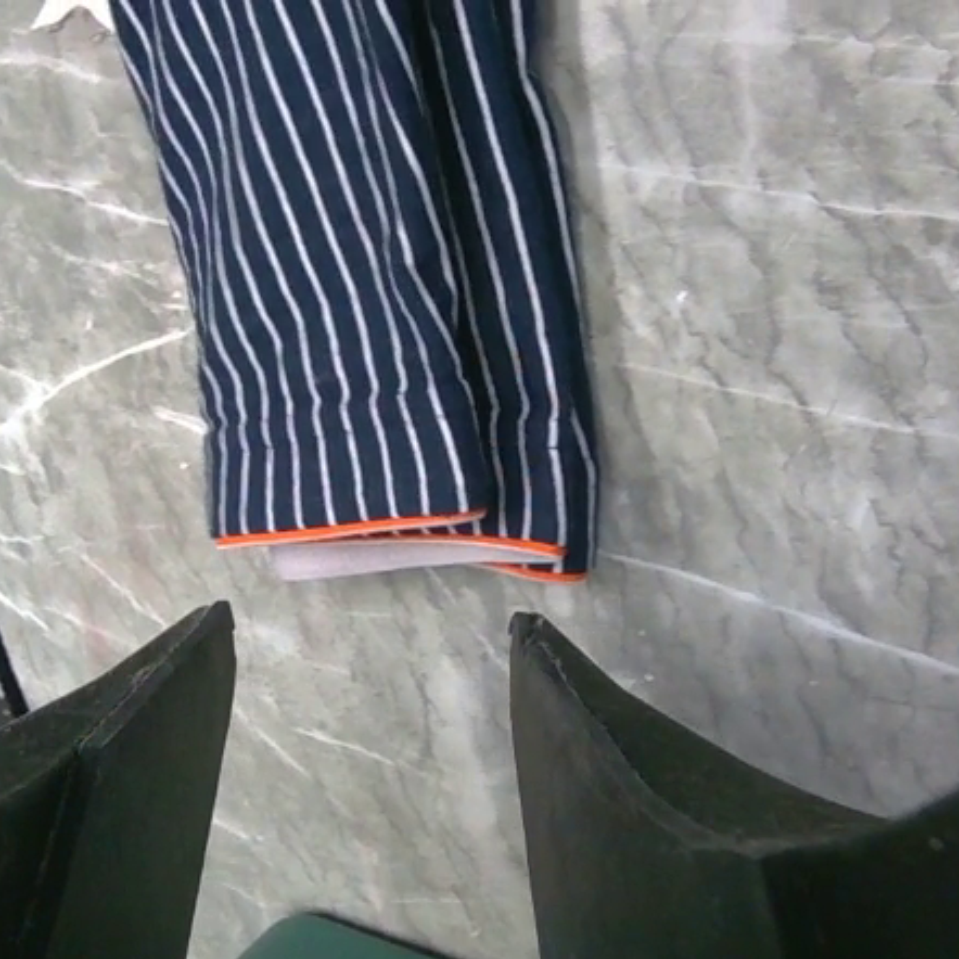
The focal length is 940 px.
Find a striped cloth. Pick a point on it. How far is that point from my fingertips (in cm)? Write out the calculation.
Where the fingertips would meet: at (364, 635), depth ≈ 14.9 cm
Striped cloth: at (348, 120), depth ≈ 16.5 cm
Forward = object depth - fingertip depth = 16.5 - 14.9 = 1.6 cm
Right of the fingertips ≈ -0.4 cm
Down from the fingertips ≈ -8.8 cm
Straight-line distance = sqrt(forward^2 + right^2 + down^2) = sqrt(1.6^2 + (-0.4)^2 + (-8.8)^2) = 9.0 cm
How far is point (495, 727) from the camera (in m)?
0.23
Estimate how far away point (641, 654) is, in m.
0.20
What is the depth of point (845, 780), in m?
0.19
